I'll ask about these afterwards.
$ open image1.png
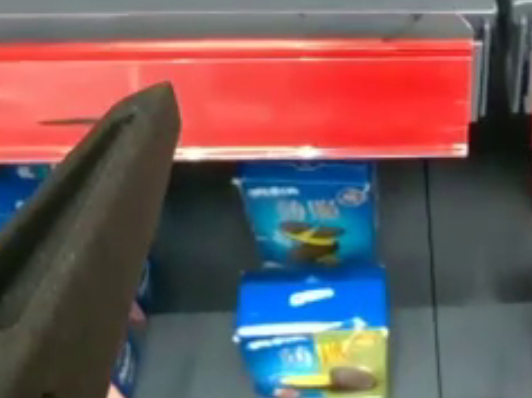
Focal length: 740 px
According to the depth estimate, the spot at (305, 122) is 9.8 inches from the camera.
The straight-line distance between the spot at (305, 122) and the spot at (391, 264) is 16.0 inches.
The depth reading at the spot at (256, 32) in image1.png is 9.4 inches.
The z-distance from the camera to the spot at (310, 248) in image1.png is 23.8 inches.
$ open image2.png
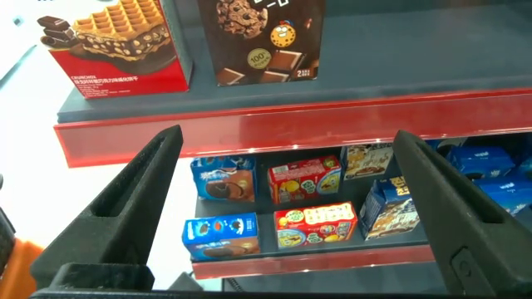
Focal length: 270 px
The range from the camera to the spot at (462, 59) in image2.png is 9.6 inches.
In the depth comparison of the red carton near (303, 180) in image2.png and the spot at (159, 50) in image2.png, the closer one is the spot at (159, 50) in image2.png.
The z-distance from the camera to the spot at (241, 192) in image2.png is 21.9 inches.
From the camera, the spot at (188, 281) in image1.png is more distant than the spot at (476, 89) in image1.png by 16.7 inches.
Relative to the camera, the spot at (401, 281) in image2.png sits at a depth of 30.0 inches.
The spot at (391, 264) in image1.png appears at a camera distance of 25.0 inches.
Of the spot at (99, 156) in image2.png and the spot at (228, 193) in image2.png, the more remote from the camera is the spot at (228, 193) in image2.png.
